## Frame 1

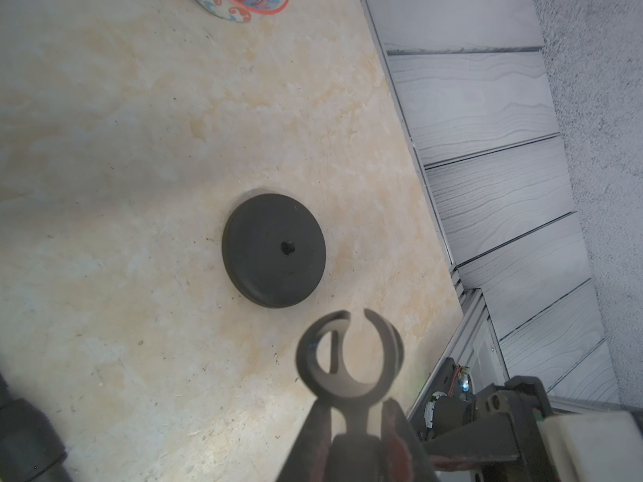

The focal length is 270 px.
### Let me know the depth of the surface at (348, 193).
381 millimetres

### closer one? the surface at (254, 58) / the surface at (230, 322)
the surface at (230, 322)

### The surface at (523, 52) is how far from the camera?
412 millimetres

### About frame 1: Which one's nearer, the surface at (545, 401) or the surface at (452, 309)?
the surface at (545, 401)

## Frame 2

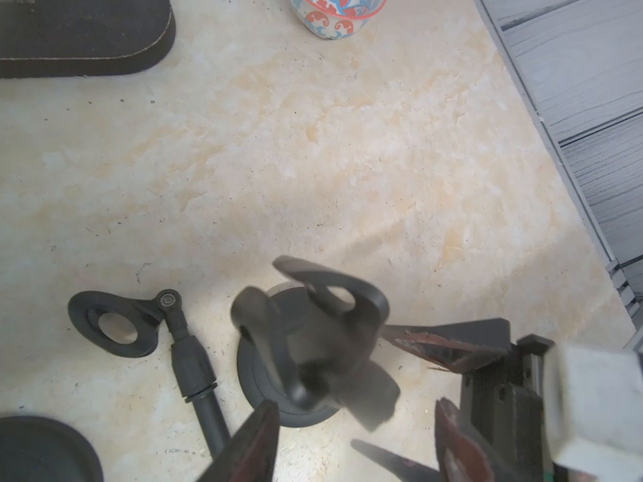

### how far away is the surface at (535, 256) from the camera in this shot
337 millimetres

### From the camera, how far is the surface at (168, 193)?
260 millimetres

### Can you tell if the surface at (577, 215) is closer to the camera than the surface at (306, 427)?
no

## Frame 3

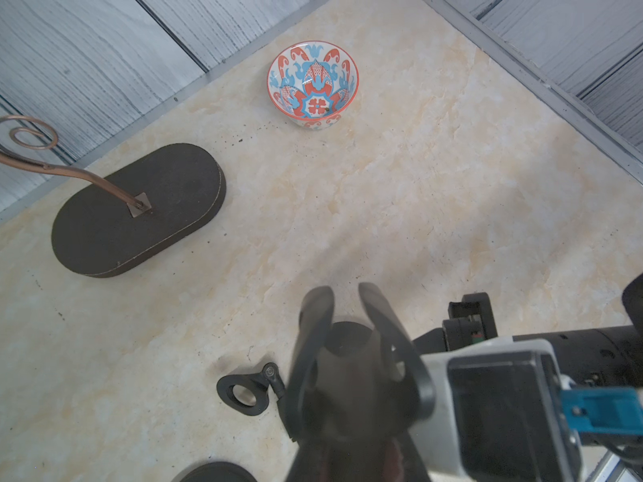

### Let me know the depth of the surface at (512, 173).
362 millimetres

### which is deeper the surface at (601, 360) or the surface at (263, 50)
the surface at (263, 50)

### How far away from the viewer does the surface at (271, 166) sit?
400 millimetres

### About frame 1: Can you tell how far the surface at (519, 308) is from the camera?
561 millimetres

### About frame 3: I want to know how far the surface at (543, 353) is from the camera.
80 millimetres

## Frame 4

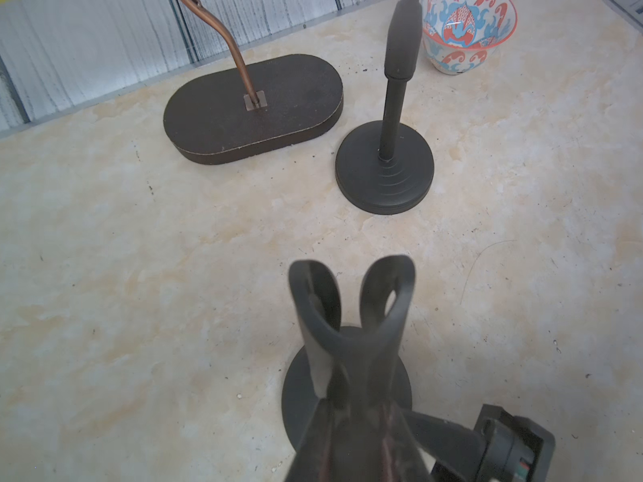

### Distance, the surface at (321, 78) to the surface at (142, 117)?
236 millimetres

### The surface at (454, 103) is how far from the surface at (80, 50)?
467 millimetres

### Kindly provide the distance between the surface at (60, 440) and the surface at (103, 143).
303 millimetres

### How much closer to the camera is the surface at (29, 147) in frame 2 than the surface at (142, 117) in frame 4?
135 millimetres

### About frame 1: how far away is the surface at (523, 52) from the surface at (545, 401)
497 millimetres

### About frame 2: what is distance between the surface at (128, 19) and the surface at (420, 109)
311 millimetres

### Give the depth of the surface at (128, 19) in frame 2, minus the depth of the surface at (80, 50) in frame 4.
-104 millimetres

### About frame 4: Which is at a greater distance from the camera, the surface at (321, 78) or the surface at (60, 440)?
the surface at (321, 78)

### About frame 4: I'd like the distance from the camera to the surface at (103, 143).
371 millimetres

